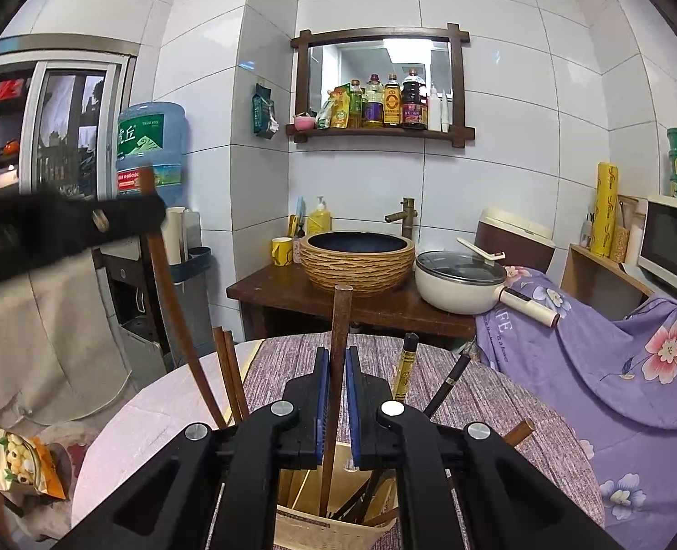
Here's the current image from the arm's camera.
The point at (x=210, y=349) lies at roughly 978 millimeters from the camera.
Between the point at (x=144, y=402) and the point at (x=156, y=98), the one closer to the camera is the point at (x=144, y=402).
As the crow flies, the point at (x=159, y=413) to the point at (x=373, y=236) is 909 millimeters.
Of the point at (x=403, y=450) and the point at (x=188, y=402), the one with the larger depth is the point at (x=188, y=402).
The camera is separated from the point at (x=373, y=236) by 1061 millimeters.
